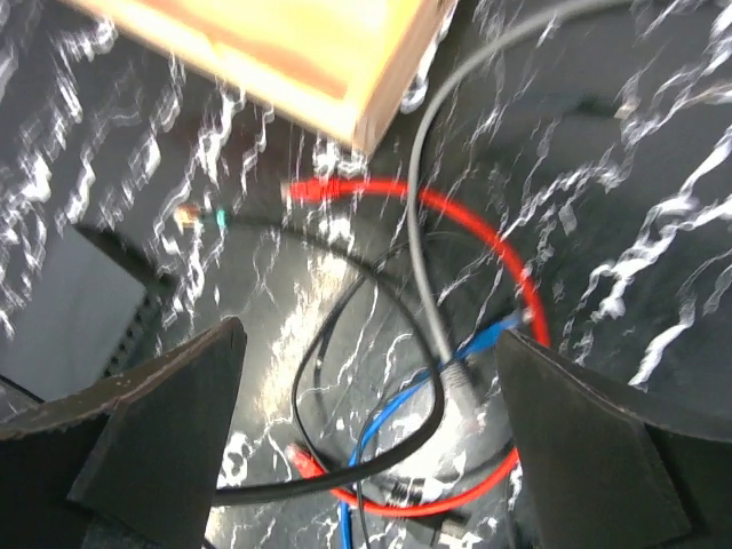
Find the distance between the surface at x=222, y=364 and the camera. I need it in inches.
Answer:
5.1
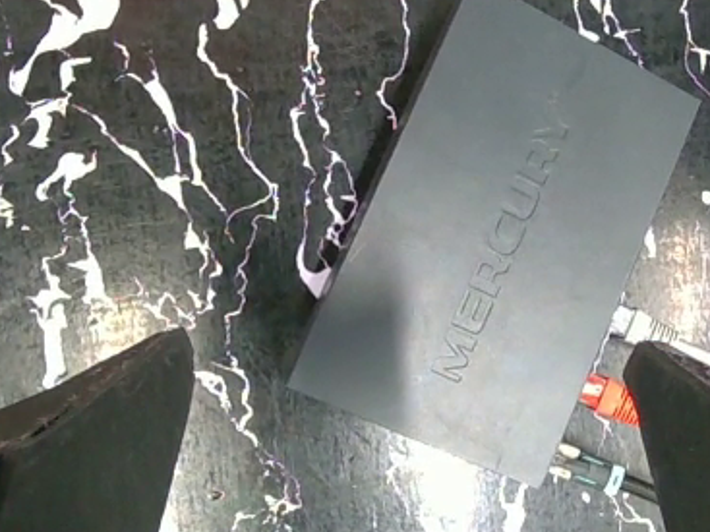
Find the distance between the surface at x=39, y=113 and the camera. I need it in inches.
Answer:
10.6
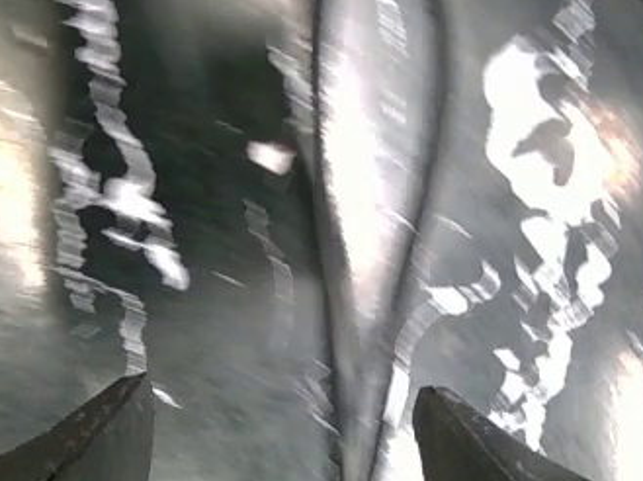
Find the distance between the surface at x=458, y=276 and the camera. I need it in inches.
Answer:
7.3
